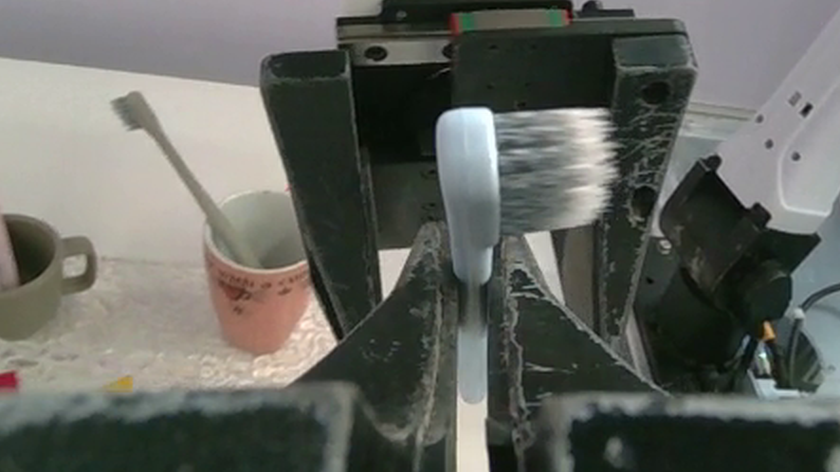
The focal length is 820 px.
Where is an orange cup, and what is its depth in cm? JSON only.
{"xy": [260, 292], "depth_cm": 45.5}
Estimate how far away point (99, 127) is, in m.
0.636
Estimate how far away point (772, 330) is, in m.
0.603
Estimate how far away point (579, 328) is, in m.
0.095
